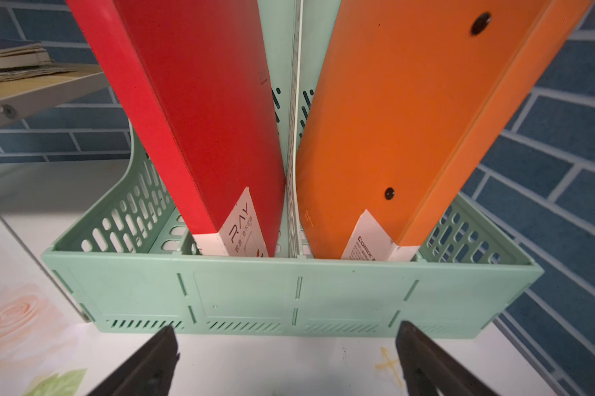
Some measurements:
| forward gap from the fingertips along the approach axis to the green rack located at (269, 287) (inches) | 2 |
